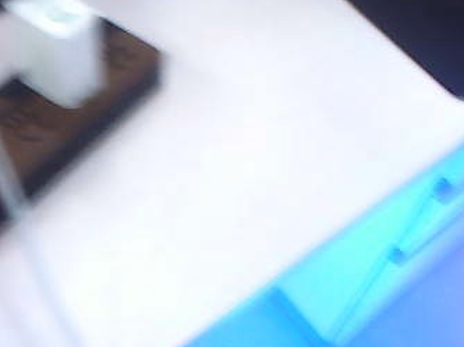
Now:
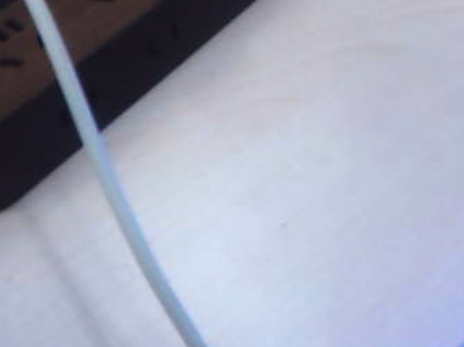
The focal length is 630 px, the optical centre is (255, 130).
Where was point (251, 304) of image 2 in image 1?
[104, 317]
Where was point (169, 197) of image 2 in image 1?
[63, 256]
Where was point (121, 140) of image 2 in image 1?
[37, 220]
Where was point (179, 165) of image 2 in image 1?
[69, 237]
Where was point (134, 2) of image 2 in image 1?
[48, 143]
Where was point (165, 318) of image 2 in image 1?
[59, 324]
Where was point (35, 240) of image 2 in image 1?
out of view
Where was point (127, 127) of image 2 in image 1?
[40, 212]
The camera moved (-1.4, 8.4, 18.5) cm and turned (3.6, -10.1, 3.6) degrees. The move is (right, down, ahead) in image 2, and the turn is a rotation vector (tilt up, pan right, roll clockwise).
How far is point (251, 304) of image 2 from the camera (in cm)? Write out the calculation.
In image 1: (104, 317)
Lens distortion: small
With the camera's turn undone = (104, 317) rotated by (-3.6, 10.1, -3.6) degrees = (229, 361)
Disparity in y = 361 - 304 = 57 px
Pixels from centre = 361 - 130 = 231 px
Depth = (focal length * move down - pixels from centre * move ahead) / disparity = (630 * 8.4 - 231 * 18.5) / 57 = (5292 - 4273.5) / 57 = 1018.5 / 57 = 17.9 cm
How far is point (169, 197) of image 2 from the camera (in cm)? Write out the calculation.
In image 1: (63, 256)
Lens distortion: small
With the camera's turn undone = (63, 256) rotated by (-3.6, 10.1, -3.6) degrees = (187, 301)
Disparity in y = 301 - 197 = 104 px
Pixels from centre = 301 - 130 = 171 px
Depth = (focal length * move down - pixels from centre * move ahead) / disparity = (630 * 8.4 - 171 * 18.5) / 104 = (5292 - 3163.5) / 104 = 2128.5 / 104 = 20.5 cm
